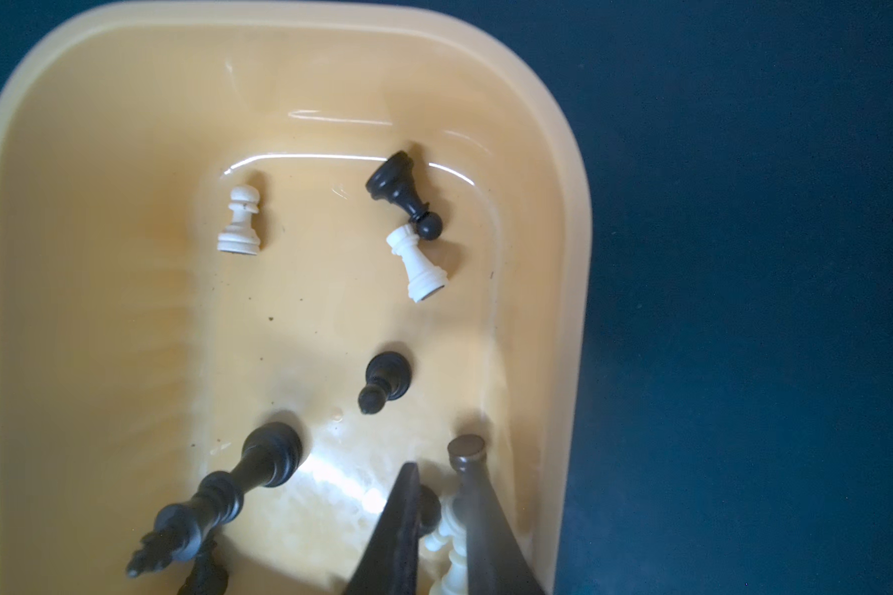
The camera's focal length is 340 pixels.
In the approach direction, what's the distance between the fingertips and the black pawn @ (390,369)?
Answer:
5.0 cm
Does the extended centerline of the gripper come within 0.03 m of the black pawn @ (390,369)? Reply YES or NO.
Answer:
YES
